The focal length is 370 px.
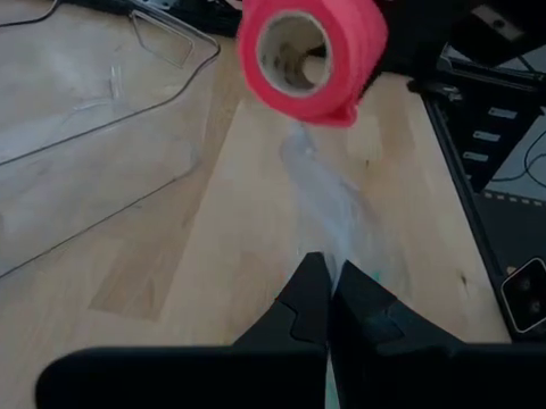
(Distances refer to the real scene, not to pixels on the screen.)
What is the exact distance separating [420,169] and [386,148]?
46 mm

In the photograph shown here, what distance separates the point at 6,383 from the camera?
0.196m

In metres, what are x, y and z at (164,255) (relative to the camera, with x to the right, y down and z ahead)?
(-0.078, 0.036, 0.268)

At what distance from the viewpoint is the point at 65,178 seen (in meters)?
0.307

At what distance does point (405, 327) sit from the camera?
0.062 metres

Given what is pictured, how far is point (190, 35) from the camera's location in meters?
0.551

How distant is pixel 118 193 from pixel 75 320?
11.2 cm

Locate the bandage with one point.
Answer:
(311, 57)

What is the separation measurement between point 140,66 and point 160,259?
301 millimetres

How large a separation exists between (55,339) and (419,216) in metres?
0.298

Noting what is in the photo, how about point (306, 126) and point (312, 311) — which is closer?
point (312, 311)

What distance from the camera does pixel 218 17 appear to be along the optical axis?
0.564 meters

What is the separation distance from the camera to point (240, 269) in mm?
267

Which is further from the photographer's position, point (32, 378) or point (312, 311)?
point (32, 378)

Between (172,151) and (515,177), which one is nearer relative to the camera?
(172,151)

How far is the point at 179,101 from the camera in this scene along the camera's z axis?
1.372ft

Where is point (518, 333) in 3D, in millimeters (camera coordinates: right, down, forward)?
(175, 92, 251)

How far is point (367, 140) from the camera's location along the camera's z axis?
42.0 cm
